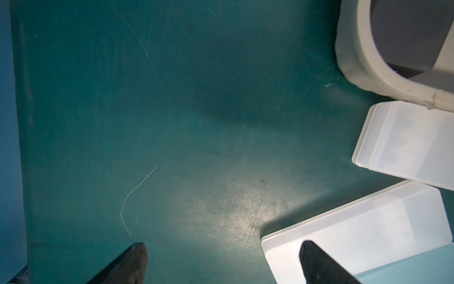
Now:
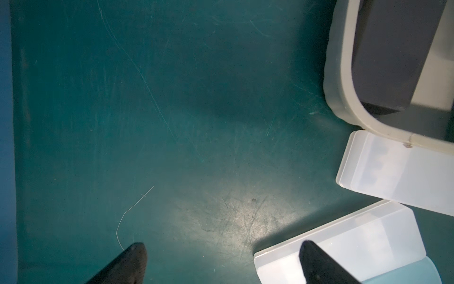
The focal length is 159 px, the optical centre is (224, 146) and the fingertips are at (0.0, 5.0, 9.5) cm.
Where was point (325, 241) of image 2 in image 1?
[338, 223]
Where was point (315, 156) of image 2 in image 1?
[329, 133]
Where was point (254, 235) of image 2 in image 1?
[261, 218]
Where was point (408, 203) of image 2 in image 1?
[434, 184]
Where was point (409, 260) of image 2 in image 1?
[432, 245]
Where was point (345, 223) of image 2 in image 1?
[362, 205]
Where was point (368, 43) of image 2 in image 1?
out of view
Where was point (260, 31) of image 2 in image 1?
out of view
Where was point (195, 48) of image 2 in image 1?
[199, 15]
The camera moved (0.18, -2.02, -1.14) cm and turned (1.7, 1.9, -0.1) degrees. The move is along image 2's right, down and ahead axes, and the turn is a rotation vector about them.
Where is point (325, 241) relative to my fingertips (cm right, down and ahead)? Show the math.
Match in image 1: (338, 223)
Lens distortion: small, but non-square pixels can throw off triangulation
Depth by eye ≈ 20.0 cm
Right of the camera ≈ 12.7 cm
Down from the camera ≈ 11.1 cm
From the fingertips = (right, down, depth) − fingertips = (12.7, 11.1, 20.0) − (0.0, 5.0, 9.5) = (12.7, 6.1, 10.5) cm
Between the fingers? no
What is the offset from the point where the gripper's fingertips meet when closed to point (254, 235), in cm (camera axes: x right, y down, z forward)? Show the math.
Match in image 1: (261, 218)
Lens distortion: small, but non-square pixels can throw off triangulation
Depth by eye ≈ 21.7 cm
Right of the camera ≈ 4.0 cm
Down from the camera ≈ 11.3 cm
From the fingertips = (right, down, depth) − fingertips = (4.0, 11.3, 21.7) − (0.0, 5.0, 9.5) = (4.0, 6.3, 12.2) cm
Between the fingers? no
